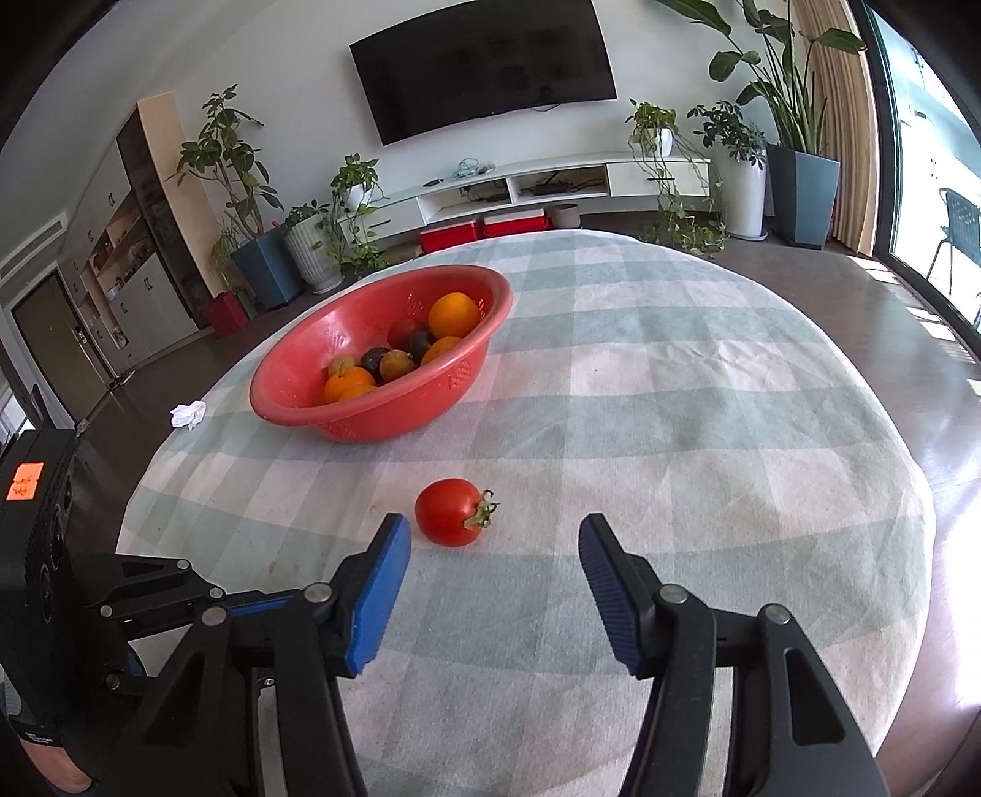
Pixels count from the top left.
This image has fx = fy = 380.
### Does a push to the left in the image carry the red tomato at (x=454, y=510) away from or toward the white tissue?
Toward

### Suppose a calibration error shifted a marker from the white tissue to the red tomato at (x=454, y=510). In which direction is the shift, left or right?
Right

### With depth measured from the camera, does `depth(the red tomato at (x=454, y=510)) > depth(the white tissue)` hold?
No

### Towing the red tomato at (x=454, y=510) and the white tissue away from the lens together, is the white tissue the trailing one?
No

